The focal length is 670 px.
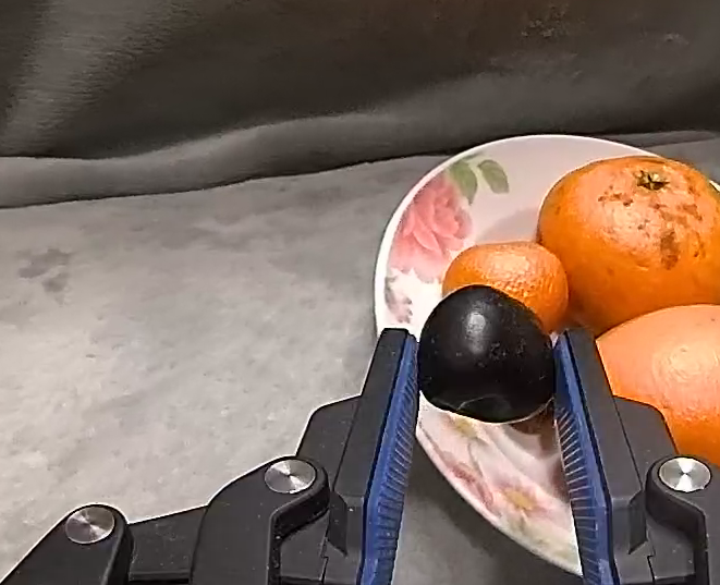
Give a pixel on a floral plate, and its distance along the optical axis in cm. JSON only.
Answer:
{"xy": [458, 205], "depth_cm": 23.0}

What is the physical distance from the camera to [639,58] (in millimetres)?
283

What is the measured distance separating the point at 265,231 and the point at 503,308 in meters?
0.14

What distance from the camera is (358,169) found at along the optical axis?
0.27 meters

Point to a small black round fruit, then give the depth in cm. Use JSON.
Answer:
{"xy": [479, 357], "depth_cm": 11.7}

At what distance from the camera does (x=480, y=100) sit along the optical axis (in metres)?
0.28

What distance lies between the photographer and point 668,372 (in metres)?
0.15

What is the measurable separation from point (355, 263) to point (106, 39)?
0.385 ft

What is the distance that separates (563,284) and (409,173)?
0.324ft

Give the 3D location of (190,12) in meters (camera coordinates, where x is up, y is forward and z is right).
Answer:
(0.089, 0.202, -0.059)

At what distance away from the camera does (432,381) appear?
120mm

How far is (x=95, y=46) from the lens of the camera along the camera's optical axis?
20.7 cm

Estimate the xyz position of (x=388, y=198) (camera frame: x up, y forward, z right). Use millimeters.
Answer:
(37, 261, 11)

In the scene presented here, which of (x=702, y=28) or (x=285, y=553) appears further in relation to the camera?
(x=702, y=28)

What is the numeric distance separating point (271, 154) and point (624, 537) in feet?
0.71

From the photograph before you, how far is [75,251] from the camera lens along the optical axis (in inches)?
8.69

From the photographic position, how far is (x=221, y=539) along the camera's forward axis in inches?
3.03

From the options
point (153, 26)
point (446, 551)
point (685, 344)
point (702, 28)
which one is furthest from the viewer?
point (702, 28)

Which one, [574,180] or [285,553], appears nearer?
[285,553]

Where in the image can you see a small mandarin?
(509,281)
